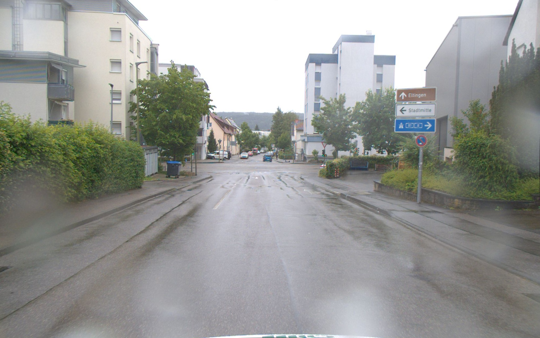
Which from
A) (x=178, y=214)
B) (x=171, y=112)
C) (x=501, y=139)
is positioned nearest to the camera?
(x=178, y=214)

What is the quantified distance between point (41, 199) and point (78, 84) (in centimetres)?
3269

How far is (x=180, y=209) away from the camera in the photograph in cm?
1448

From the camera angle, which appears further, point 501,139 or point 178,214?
point 501,139

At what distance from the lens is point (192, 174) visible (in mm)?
45105

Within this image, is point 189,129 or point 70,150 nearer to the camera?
point 70,150

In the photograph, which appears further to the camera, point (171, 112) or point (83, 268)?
point (171, 112)

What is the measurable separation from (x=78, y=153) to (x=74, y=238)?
6.40 meters

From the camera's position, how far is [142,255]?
294 inches

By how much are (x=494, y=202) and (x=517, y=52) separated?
18.8ft

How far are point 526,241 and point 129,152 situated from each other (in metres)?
16.3

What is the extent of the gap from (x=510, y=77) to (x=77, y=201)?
15578 mm

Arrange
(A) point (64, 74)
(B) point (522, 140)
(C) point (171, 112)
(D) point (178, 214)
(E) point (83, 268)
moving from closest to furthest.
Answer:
(E) point (83, 268) → (D) point (178, 214) → (B) point (522, 140) → (A) point (64, 74) → (C) point (171, 112)

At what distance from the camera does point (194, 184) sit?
30156 mm

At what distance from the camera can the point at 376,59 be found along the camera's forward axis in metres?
16.9

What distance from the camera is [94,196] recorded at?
54.6ft

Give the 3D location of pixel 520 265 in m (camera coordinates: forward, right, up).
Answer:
(7.13, 3.86, -1.48)

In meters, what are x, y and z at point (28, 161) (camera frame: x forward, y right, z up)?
(11.76, -6.38, 0.12)

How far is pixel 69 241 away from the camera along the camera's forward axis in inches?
346

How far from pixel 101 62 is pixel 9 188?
33.6 metres

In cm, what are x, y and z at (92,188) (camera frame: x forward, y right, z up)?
(1639, -658, -75)

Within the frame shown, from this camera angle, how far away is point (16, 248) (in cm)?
768

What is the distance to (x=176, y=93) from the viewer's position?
42.1m
